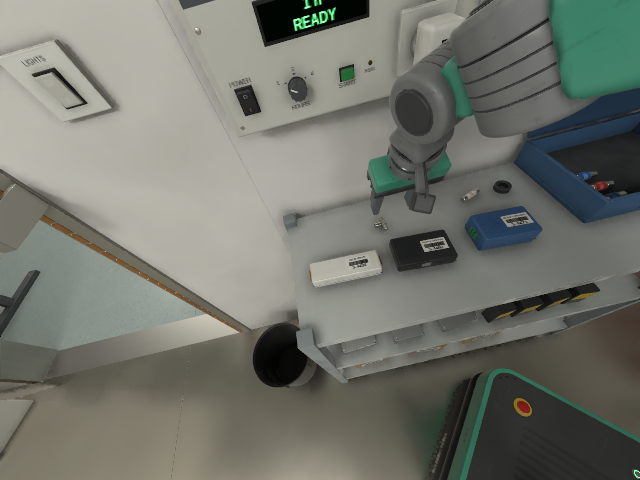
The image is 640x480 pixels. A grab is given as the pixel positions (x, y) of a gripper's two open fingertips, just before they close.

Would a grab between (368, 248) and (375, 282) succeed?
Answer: No

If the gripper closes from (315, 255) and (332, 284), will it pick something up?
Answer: No

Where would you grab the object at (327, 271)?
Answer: [[332, 257], [340, 291]]

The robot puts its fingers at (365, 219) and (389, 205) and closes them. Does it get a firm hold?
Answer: No

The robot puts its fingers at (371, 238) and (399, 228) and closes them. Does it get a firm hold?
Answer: No

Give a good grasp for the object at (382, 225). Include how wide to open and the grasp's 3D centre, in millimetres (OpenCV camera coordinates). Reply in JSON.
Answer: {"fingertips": [[369, 228], [390, 220]], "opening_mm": 55, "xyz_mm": [149, -38, 576]}

